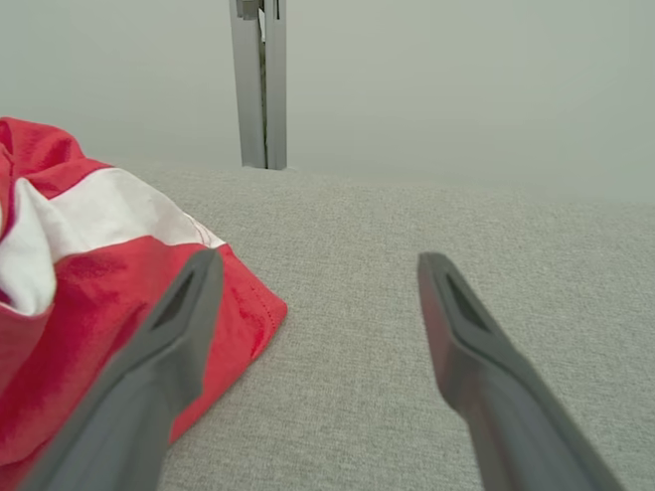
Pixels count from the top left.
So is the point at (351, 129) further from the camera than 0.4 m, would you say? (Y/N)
Y
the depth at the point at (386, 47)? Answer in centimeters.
67.9 cm
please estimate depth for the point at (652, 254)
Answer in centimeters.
37.0 cm
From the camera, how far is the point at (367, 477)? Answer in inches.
8.3 in
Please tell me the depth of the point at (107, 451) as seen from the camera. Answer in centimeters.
6.3 cm
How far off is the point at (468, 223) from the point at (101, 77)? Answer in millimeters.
629 mm
